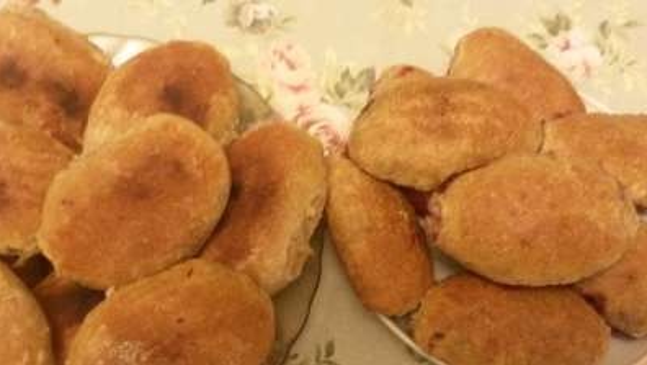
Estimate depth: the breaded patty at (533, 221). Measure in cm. 61.7 centimetres
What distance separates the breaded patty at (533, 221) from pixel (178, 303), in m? 0.178 metres
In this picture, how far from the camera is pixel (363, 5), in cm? 79.8 centimetres
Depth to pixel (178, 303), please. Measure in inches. 23.3 inches
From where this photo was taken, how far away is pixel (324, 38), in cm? 78.4 centimetres
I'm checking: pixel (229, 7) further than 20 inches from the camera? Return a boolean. true
